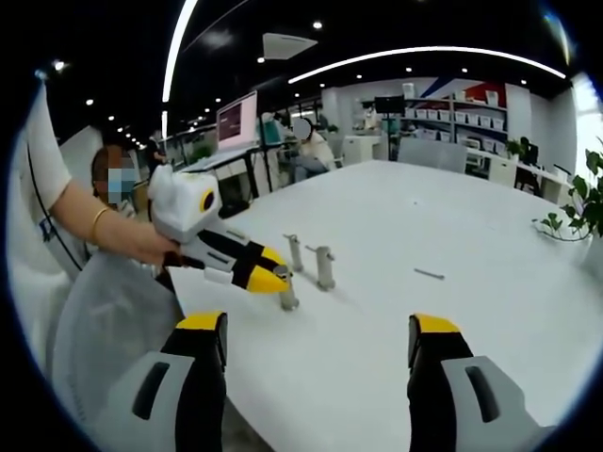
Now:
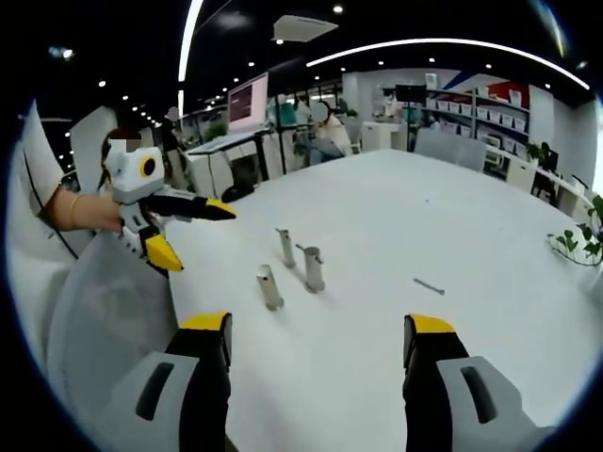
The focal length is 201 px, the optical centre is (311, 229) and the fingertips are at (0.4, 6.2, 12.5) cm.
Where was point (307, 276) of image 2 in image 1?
[318, 275]
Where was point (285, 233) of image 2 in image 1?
[294, 237]
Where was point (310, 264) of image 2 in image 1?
[321, 263]
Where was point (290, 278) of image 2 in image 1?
[301, 279]
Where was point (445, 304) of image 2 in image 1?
[445, 288]
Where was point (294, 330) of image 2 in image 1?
[307, 328]
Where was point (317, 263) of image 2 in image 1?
[328, 260]
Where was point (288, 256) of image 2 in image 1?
[297, 261]
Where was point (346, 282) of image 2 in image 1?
[354, 279]
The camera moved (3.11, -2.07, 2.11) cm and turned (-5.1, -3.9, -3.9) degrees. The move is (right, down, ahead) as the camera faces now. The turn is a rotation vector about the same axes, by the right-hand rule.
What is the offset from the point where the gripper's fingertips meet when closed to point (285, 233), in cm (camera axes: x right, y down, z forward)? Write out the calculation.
Same point in image 1: (294, 237)
Lens distortion: small
Without the rotation = (294, 237) rotated by (5.1, 3.9, 3.9) degrees = (308, 218)
Disparity in x = 308 − 285 = 23 px
Pixels from centre = 308 − 311 = -3 px
Depth = (focal length × move right − pixels from centre × move ahead) ÷ disparity = (201 × 3.11 − (-3) × 2.11) ÷ 23 = (625.11 − (-6.33)) ÷ 23 = 631.44 ÷ 23 = 27.5 cm
Right of the camera = (x − centre x) × depth ÷ focal length = (285 − 311) × 27.5 ÷ 201 = -3.6 cm
Down from the camera = (y − centre y) × depth ÷ focal length = (233 − 229) × 27.5 ÷ 201 = 0.5 cm
From the fingertips = (right, down, depth) − fingertips = (-3.6, 0.5, 27.5) − (0.4, 6.2, 12.5) = (-4.0, -5.7, 15.0) cm
Between the fingers? no
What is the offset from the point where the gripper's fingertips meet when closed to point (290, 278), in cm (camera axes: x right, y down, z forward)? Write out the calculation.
Same point in image 1: (301, 279)
Lens distortion: small
Without the rotation = (301, 279) rotated by (5.1, 3.9, 3.9) degrees = (312, 260)
Disparity in x = 312 − 290 = 22 px
Pixels from centre = 312 − 311 = 1 px
Depth = (focal length × move right − pixels from centre × move ahead) ÷ disparity = (201 × 3.11 − 1 × 2.11) ÷ 22 = (625.11 − 2.11) ÷ 22 = 623 ÷ 22 = 28.3 cm
Right of the camera ≈ -3.0 cm
Down from the camera ≈ 7.1 cm
From the fingertips = (right, down, depth) − fingertips = (-3.0, 7.1, 28.3) − (0.4, 6.2, 12.5) = (-3.4, 0.9, 15.8) cm
Between the fingers? no
